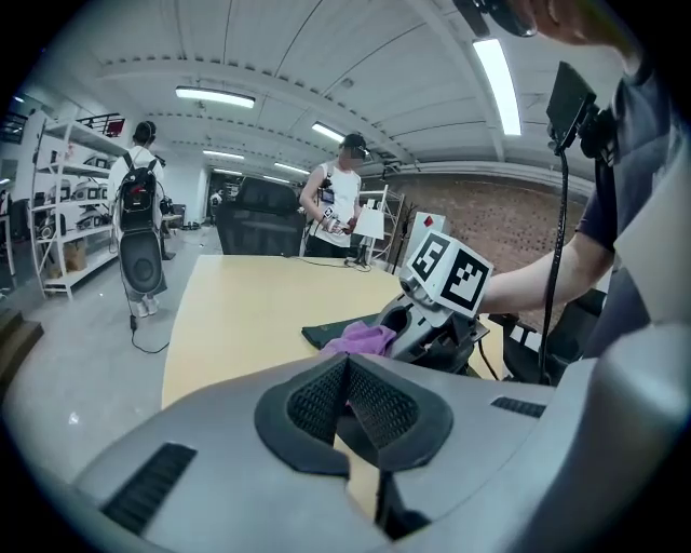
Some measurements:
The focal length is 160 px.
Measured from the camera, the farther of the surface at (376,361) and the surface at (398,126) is the surface at (398,126).
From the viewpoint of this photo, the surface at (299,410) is 2.4 inches away.
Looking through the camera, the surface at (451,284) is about 5.6 inches away.
